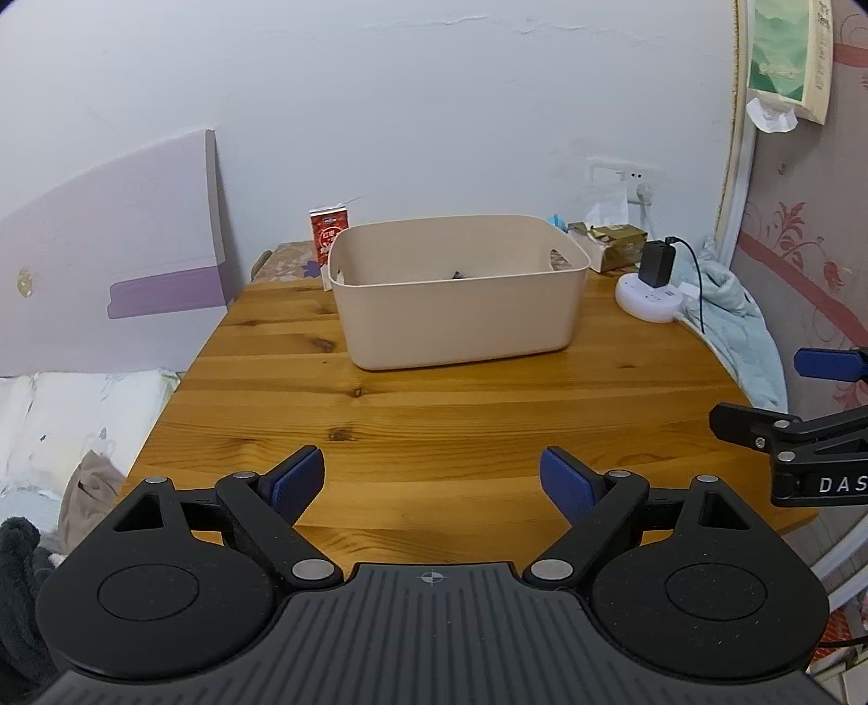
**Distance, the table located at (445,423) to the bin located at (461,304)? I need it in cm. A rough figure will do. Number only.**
12

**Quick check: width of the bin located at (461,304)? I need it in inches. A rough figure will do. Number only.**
10

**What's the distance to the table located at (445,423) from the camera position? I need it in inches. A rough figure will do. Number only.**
16

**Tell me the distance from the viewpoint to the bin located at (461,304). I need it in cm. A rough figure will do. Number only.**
40

